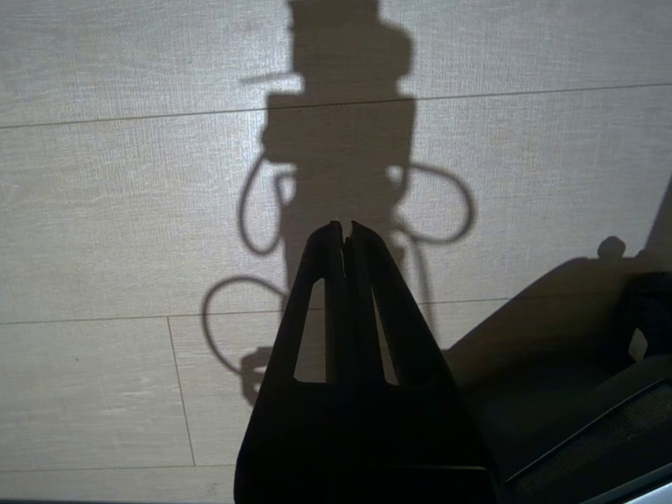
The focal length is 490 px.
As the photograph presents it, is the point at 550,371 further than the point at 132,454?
No

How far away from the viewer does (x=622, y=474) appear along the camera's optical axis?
0.28 m

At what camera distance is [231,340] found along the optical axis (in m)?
0.50

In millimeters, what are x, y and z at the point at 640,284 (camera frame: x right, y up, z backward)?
(289, -31, -480)

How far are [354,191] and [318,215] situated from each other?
0.132 ft

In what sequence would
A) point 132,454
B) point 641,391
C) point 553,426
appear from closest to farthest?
point 641,391
point 553,426
point 132,454

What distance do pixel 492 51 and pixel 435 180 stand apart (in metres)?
0.12

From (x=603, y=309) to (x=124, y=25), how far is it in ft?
1.72

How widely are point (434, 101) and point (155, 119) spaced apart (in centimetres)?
24.7

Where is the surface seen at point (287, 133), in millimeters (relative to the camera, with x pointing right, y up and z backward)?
(-44, 107, -435)

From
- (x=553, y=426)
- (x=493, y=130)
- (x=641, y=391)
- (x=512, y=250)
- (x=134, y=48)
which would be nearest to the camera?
(x=641, y=391)

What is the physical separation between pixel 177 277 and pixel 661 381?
39.8 cm

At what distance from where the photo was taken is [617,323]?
50.0 centimetres

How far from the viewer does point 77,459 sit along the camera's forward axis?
54.5cm

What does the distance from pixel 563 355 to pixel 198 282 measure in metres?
0.38

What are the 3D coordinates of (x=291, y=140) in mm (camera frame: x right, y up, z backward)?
(-40, 100, -437)

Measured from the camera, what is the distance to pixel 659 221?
480 millimetres

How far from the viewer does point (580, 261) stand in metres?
0.49

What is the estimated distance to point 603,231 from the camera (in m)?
0.48

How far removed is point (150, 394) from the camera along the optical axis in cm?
51.8

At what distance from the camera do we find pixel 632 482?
0.906 ft

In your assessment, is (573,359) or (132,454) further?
(132,454)

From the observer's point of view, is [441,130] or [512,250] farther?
[512,250]
